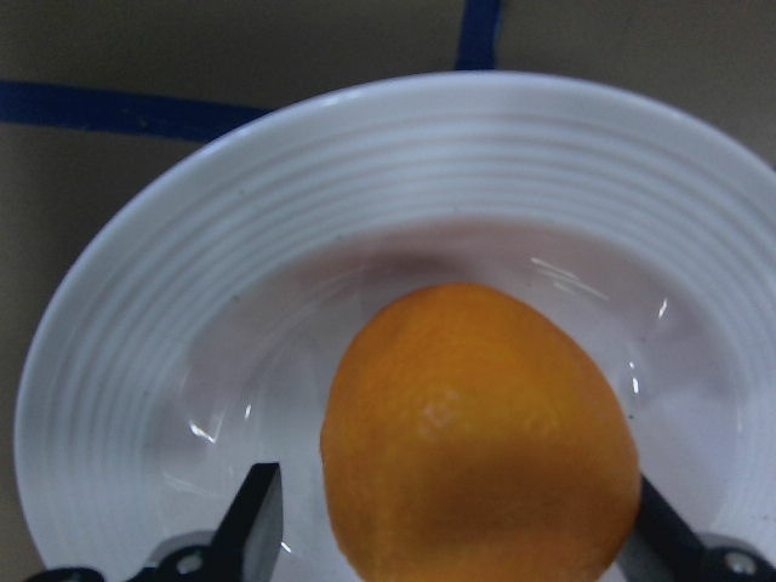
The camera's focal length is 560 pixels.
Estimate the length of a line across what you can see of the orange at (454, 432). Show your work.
Real size ~ 6.6 cm
Endpoints: (321, 432), (628, 432)
Size in pixels = 628 - 321 = 307 px
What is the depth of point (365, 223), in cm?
12.5
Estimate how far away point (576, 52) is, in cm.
13.8
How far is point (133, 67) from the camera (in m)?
0.135
